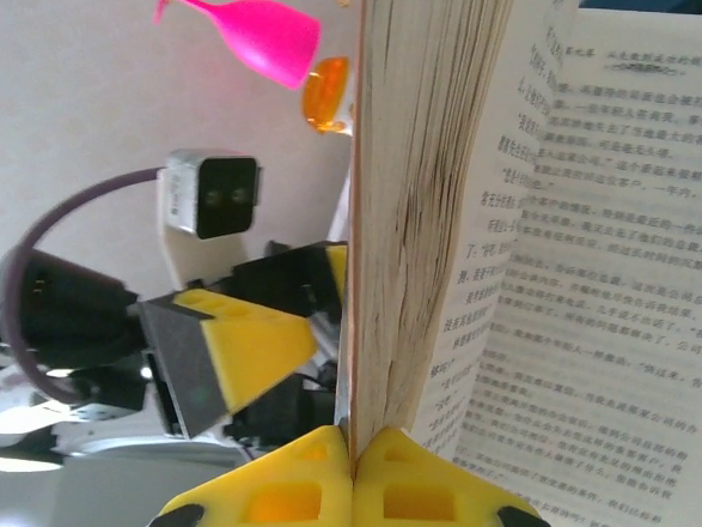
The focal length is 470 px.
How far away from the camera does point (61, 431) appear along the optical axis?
44.9 cm

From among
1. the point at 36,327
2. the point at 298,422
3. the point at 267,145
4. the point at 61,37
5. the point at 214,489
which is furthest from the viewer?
the point at 267,145

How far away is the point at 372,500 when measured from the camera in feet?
0.213

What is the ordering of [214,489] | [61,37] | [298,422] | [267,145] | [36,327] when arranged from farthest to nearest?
[267,145]
[61,37]
[298,422]
[36,327]
[214,489]

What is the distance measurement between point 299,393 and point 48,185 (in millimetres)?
448

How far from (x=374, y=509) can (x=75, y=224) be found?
713 millimetres

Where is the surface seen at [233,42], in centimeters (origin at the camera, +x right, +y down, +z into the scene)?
(-13.1, -24.7, 52.9)

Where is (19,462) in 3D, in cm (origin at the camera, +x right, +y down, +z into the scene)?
(-31.3, 18.8, 43.6)

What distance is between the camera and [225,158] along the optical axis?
0.760 ft

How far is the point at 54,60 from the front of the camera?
1.964 feet

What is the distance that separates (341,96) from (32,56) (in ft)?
1.280

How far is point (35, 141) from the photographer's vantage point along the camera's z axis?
2.008 ft

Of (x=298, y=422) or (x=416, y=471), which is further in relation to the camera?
(x=298, y=422)

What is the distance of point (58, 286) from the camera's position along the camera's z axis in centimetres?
25.1

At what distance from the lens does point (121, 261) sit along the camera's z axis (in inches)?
27.20

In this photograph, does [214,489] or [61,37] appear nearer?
[214,489]

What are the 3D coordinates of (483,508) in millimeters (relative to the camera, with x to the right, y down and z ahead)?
(18, 33, 62)

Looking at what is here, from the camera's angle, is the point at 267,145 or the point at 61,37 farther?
the point at 267,145

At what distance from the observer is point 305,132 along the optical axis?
75.1 cm

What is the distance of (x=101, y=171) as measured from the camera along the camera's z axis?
652 mm

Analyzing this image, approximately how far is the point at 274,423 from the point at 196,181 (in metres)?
0.328

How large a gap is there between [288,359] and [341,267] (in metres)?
0.114

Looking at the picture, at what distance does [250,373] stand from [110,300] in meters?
0.145
